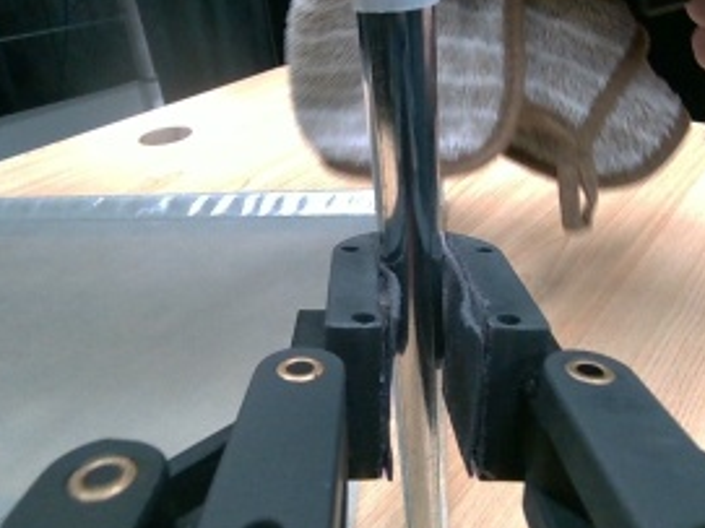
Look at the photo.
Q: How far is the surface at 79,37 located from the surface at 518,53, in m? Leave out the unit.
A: 1.821
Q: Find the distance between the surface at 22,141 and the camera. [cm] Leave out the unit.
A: 158.2
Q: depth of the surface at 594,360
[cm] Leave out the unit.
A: 7.3
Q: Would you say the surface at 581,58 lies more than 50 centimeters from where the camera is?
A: no
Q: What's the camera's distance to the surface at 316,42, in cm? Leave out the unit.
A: 22.0
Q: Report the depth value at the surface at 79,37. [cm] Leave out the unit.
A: 169.2
